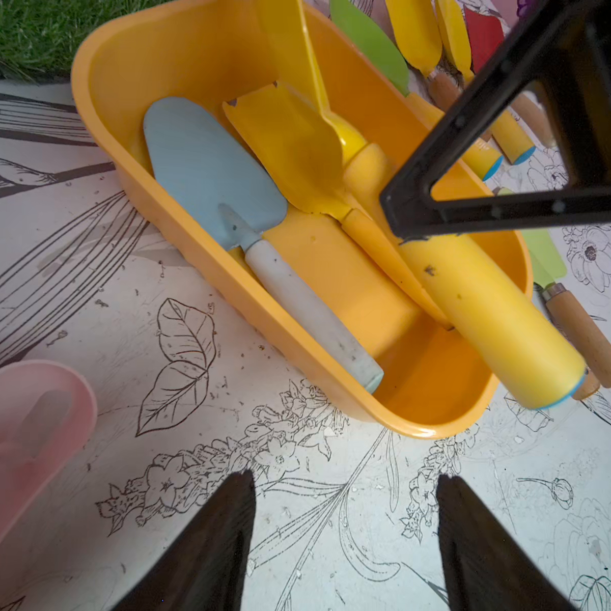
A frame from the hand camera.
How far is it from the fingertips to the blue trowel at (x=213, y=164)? 17.6 centimeters
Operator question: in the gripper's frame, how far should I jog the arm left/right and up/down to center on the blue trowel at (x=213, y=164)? 7.7 centimeters to the left; 6.4 centimeters up
